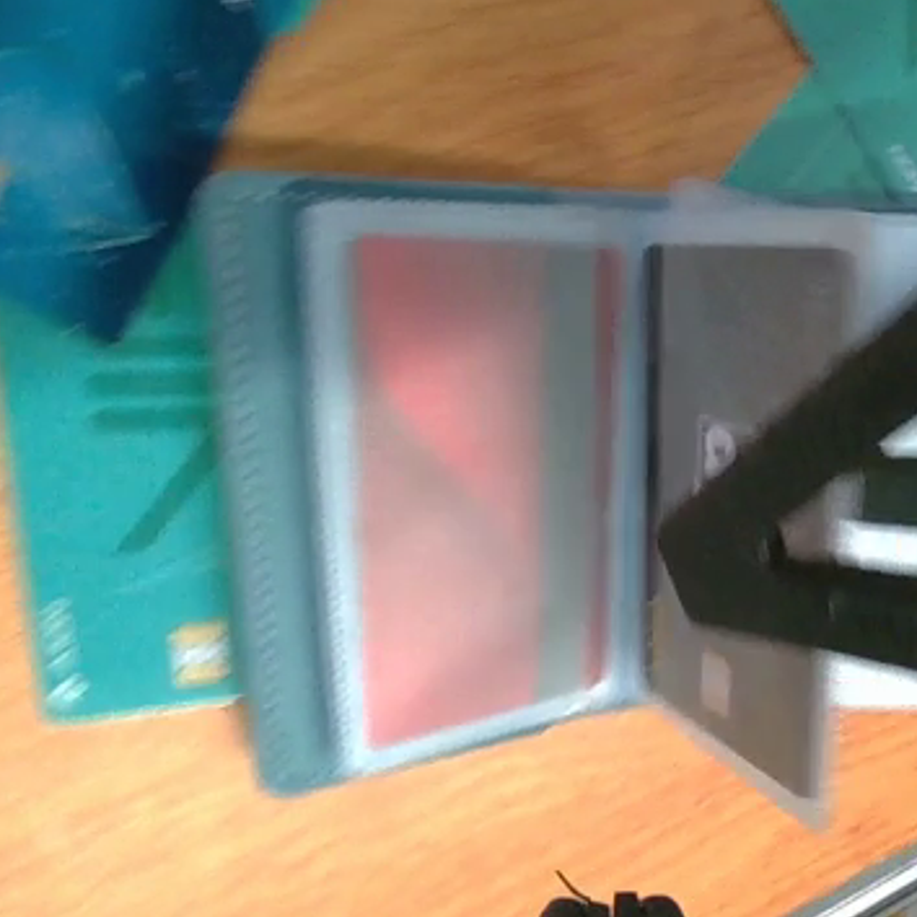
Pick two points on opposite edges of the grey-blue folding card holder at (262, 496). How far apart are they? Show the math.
Physical span ≈ 9.7 cm
Edges: (563, 718), (591, 193)
Span in the image = sqrt((591 - 563)^2 + (718 - 193)^2) = 526 px
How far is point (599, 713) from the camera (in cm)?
21.7
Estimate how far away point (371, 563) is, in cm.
17.1
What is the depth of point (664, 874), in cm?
24.1
